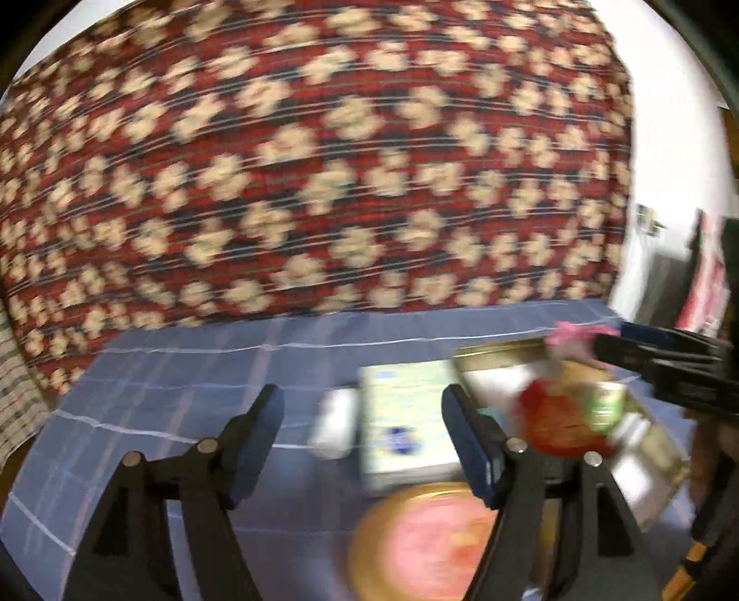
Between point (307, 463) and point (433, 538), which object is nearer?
point (433, 538)

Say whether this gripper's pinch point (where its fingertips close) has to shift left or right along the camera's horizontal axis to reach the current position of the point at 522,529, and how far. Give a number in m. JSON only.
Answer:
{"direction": "right", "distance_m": 0.036}

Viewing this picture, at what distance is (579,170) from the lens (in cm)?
41.3

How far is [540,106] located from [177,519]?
2.660 ft

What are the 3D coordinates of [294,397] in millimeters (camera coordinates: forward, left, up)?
(319, 79, -97)

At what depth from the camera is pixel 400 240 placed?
0.452 meters

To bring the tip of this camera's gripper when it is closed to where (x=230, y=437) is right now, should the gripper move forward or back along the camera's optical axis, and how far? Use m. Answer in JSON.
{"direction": "back", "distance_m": 0.052}

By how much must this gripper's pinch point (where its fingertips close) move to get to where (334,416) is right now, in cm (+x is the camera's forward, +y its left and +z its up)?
(13.3, 2.7, -6.3)

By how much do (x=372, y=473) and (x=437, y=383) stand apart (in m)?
0.113

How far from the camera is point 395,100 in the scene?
12.88 inches

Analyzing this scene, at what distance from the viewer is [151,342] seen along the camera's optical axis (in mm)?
417

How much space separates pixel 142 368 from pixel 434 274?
1.753 ft

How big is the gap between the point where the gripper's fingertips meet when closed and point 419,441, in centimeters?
10.7

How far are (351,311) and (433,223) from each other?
0.211 meters

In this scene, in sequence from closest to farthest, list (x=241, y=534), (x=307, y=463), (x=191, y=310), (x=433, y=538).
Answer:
(x=433, y=538)
(x=241, y=534)
(x=307, y=463)
(x=191, y=310)

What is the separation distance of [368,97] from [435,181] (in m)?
0.173

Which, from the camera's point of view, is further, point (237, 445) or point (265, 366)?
point (265, 366)

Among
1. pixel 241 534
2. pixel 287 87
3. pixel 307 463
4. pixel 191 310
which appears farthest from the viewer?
pixel 191 310

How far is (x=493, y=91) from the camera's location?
33.2cm

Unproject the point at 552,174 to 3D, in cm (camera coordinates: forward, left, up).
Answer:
(42.6, -39.0, 29.0)

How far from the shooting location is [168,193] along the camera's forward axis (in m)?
0.335

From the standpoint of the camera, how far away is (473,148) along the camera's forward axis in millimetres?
388

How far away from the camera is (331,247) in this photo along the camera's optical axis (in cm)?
43.6

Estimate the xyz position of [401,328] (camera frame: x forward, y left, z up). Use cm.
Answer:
(46.2, -6.5, -2.0)

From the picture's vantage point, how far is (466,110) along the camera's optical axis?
1.144ft

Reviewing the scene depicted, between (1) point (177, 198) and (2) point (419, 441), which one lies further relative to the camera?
(1) point (177, 198)

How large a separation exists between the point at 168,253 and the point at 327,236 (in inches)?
10.70
